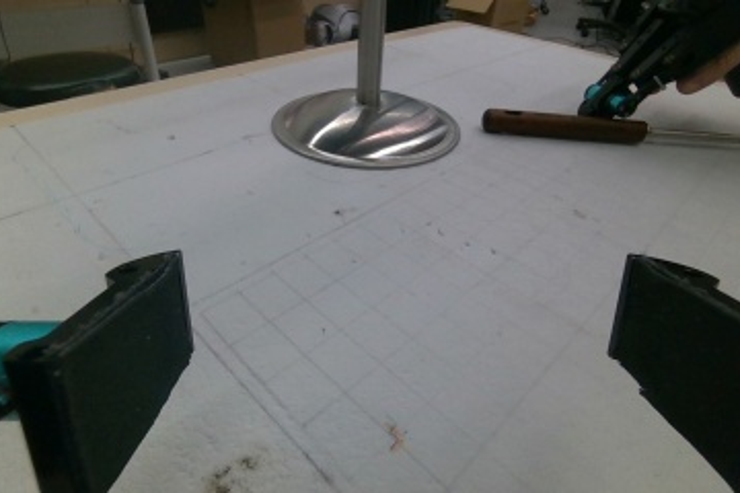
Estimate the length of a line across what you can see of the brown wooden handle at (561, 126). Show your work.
Real span ≈ 13.6 cm
Opposite edges: (483, 119), (647, 134)
Apparent span = √((647 - 483)² + (134 - 119)²) = 165 px
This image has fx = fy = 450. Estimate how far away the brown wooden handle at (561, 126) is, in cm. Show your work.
Distance from the camera = focal length × real span / apparent span = 450 × 13.6 / 165 = 37.1 cm
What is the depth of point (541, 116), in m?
0.364
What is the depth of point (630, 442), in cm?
15.6
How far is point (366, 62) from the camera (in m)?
0.338
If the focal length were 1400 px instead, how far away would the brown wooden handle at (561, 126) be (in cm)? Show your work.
Distance from the camera = focal length × real span / apparent span = 1400 × 13.6 / 165 = 115.4 cm
